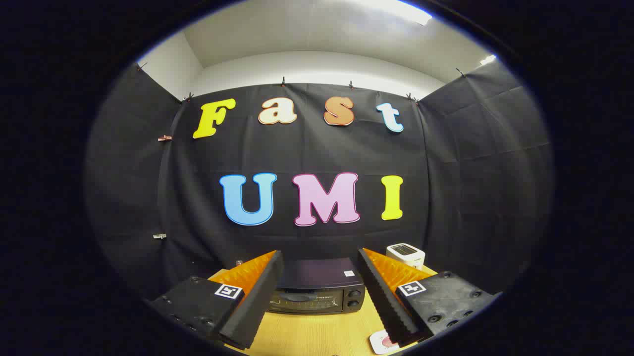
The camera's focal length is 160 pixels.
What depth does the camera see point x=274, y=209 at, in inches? 32.9 in
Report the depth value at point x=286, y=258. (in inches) 31.0 in
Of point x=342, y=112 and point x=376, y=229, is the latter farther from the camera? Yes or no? no
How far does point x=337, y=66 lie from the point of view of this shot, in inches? 46.5 in
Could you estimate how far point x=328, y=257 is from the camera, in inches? 32.2 in
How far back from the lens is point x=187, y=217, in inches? 28.4 in
